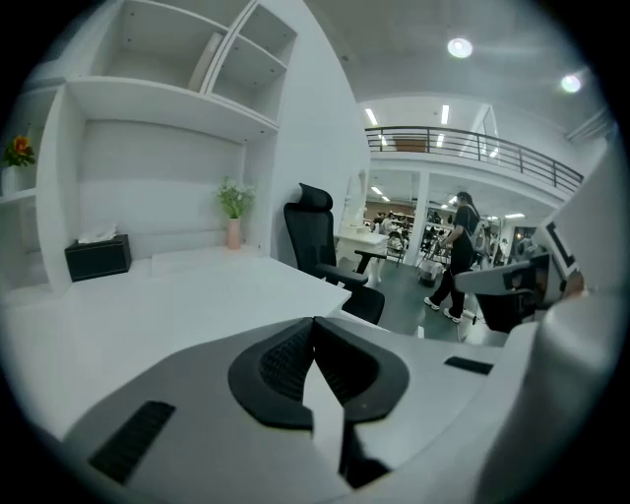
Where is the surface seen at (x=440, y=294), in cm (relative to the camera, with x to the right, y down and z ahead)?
(176.7, 64.6, 164.5)

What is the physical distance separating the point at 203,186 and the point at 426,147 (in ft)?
16.816

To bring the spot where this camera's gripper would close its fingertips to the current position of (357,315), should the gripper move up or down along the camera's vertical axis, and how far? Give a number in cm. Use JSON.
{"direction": "down", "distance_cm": 32.2}

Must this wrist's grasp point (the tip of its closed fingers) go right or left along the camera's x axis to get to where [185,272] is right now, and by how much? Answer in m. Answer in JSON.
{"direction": "left", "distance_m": 0.384}

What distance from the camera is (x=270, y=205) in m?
0.547

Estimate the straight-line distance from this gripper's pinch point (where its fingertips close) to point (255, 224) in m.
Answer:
0.583

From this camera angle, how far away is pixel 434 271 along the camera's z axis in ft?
7.292

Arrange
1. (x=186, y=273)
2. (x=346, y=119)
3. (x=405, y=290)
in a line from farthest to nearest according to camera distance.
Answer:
1. (x=405, y=290)
2. (x=346, y=119)
3. (x=186, y=273)

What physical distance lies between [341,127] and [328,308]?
161.4cm

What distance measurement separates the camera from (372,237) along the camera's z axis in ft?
5.684

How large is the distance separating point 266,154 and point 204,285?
51.9 centimetres

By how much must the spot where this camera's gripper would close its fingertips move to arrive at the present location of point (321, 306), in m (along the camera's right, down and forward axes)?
(0.009, 0.078, 0.211)

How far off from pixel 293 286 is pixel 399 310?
178.2 cm

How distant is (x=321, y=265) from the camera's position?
0.682 m

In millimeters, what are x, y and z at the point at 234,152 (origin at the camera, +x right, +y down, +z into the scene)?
(-366, -448, 568)

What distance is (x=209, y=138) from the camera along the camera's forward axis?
1.502ft

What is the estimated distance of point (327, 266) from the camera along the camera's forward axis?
2.200 feet

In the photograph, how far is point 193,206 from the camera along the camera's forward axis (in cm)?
49.5

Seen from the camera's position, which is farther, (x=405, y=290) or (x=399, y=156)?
(x=399, y=156)

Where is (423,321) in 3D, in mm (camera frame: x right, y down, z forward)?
(1289, 856, 1399)

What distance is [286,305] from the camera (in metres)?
0.308

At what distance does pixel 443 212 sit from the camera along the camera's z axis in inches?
135.23

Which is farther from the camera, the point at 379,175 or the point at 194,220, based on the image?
the point at 379,175

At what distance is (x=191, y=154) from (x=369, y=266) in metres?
1.539

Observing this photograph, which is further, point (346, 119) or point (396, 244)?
point (396, 244)

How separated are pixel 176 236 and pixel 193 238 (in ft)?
0.228

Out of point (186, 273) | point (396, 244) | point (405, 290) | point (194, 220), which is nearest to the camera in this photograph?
point (186, 273)
